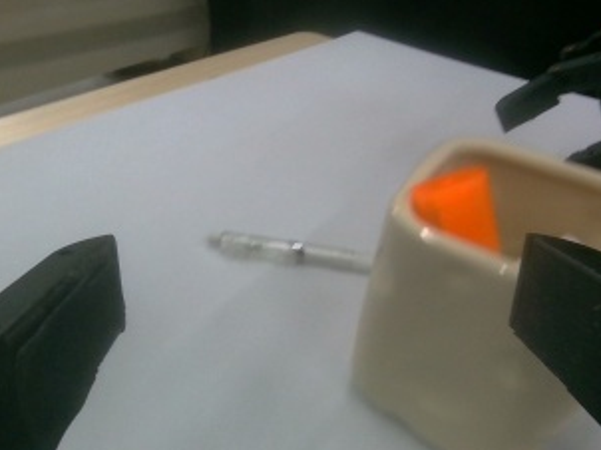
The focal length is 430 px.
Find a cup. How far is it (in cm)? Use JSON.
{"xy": [458, 325], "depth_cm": 13.9}
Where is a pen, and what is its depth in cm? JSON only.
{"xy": [291, 251], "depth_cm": 26.9}
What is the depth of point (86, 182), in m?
0.329
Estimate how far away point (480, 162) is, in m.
0.180
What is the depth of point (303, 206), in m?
0.317
